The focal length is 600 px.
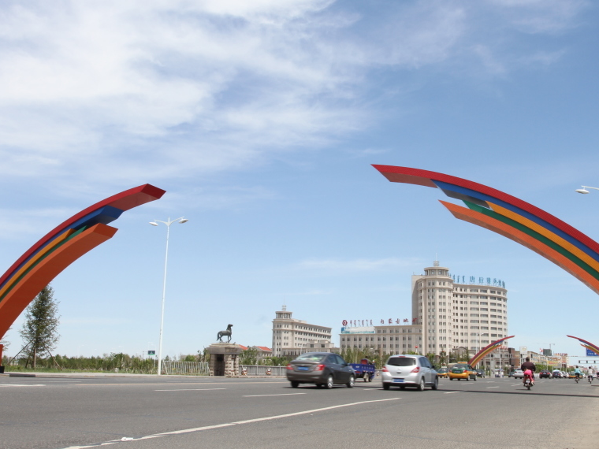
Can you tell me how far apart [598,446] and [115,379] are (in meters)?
21.9

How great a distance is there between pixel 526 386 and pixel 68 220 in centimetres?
2454

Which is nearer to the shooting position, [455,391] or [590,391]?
[455,391]

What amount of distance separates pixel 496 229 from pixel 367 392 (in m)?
11.7

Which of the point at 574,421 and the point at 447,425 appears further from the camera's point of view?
the point at 574,421

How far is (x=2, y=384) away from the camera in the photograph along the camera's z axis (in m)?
16.3

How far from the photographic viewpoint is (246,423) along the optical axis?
9278 mm

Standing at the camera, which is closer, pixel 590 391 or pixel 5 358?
pixel 590 391

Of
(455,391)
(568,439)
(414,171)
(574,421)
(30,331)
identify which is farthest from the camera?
(30,331)

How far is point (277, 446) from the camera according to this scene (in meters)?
7.22

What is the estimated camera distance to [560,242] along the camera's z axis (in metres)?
25.0

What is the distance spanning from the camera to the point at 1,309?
2982cm

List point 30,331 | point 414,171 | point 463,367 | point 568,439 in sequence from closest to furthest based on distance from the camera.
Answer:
point 568,439 → point 414,171 → point 30,331 → point 463,367

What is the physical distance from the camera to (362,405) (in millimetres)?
14007

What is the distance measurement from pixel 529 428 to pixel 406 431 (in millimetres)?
2648

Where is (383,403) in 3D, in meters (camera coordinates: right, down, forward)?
(2.11, 4.49, 14.78)

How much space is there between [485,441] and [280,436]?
2.95 m

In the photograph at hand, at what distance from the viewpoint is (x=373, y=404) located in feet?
47.3

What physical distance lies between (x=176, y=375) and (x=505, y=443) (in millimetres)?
33089

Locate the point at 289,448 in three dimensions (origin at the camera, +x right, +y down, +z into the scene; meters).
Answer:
(-0.11, 2.68, 7.11)

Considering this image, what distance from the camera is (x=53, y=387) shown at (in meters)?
15.8

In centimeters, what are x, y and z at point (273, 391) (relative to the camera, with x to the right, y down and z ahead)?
(-78, 504, 1796)

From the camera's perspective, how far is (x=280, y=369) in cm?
4954
